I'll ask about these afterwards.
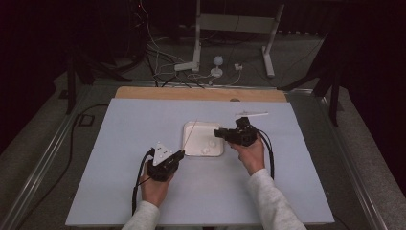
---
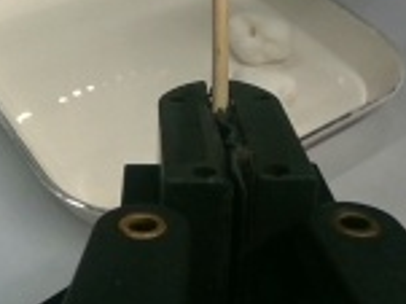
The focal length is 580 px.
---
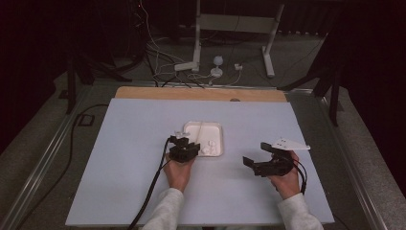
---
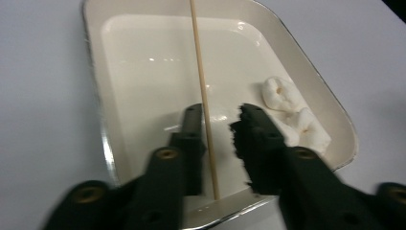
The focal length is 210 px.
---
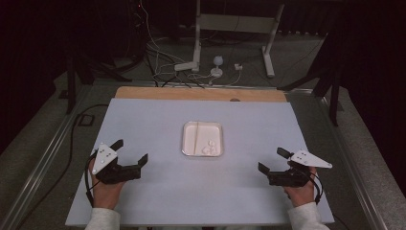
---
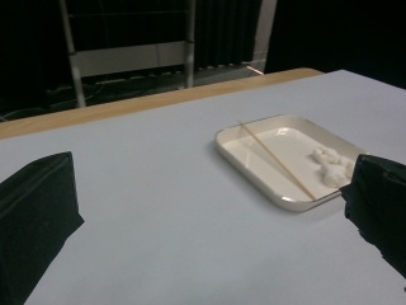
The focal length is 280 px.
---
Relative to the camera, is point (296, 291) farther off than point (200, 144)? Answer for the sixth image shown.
no
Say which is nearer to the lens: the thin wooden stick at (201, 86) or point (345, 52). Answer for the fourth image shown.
the thin wooden stick at (201, 86)
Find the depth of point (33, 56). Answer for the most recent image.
135.2 centimetres
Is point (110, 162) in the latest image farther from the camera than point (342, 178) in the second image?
yes
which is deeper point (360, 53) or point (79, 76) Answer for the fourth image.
point (360, 53)
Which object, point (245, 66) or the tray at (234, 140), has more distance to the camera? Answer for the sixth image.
point (245, 66)
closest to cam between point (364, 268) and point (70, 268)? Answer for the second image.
point (364, 268)
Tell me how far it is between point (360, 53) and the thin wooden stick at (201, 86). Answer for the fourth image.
21.9 centimetres
